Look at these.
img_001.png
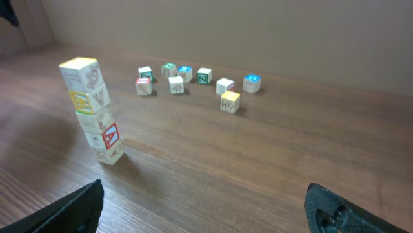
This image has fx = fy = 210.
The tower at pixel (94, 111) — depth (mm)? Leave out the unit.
255
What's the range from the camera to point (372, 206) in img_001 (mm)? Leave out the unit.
251
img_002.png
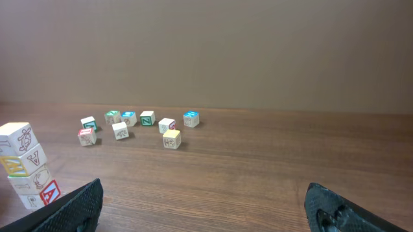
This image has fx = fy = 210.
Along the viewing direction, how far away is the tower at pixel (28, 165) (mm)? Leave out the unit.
256
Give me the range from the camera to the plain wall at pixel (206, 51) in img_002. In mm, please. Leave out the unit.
578
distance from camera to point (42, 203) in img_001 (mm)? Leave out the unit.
260
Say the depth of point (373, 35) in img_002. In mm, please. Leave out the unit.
492
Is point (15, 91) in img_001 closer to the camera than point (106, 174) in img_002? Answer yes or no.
no
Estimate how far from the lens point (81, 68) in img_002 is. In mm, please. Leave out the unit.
671
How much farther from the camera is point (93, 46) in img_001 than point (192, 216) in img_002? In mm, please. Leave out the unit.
513
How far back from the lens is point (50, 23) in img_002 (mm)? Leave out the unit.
622
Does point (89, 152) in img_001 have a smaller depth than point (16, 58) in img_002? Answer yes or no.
yes
